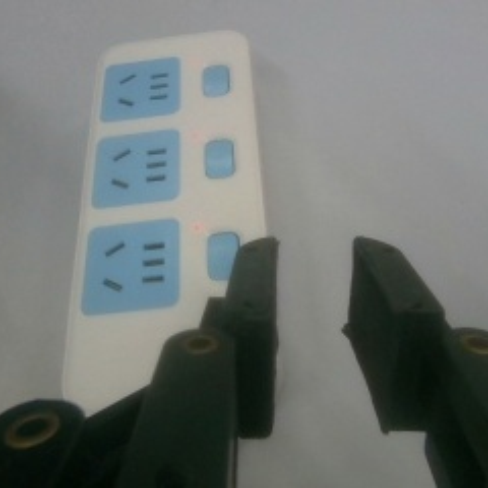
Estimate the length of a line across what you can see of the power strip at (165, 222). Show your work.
Real span ~ 7.1 cm
Opposite edges: (82, 213), (265, 233)
Span in the image = sqrt((265 - 82)**2 + (233 - 213)**2) = 184 px
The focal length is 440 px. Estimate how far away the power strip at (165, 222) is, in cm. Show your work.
Distance = focal length * real span / span in the image = 440 * 7.1 / 184 = 17.0 cm
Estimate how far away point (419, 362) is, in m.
0.075
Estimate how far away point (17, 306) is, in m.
0.184
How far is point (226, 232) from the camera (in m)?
0.159
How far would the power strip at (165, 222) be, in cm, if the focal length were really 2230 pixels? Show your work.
Distance = focal length * real span / span in the image = 2230 * 7.1 / 184 = 86.0 cm
